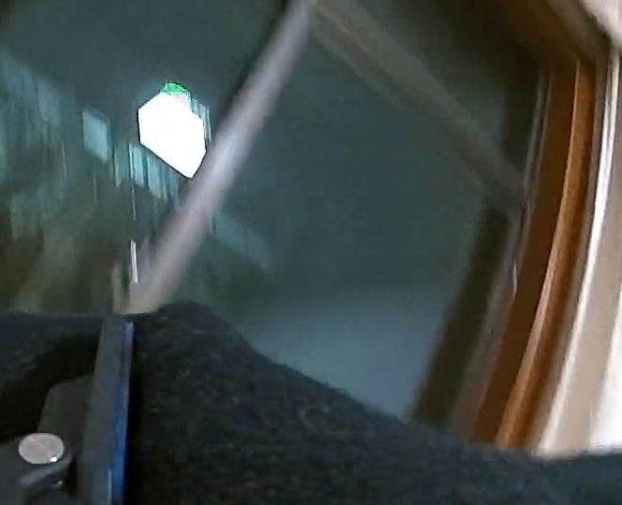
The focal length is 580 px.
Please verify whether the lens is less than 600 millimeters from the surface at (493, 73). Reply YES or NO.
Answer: NO.
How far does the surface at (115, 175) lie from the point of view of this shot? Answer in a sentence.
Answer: From where the picture was taken, the surface at (115, 175) is about 787 millimeters away.
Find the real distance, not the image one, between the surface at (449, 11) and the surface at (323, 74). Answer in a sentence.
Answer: Measured in 3D, the distance from the surface at (449, 11) to the surface at (323, 74) is 491 millimeters.
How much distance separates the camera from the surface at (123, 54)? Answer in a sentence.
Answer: The surface at (123, 54) sits 807 millimeters from the camera.
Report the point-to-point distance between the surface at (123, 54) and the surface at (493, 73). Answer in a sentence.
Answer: From the surface at (123, 54) to the surface at (493, 73) it is 934 millimeters.
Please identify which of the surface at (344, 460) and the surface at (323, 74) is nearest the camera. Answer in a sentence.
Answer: Of the surface at (344, 460) and the surface at (323, 74), the camera is closer to the surface at (344, 460).
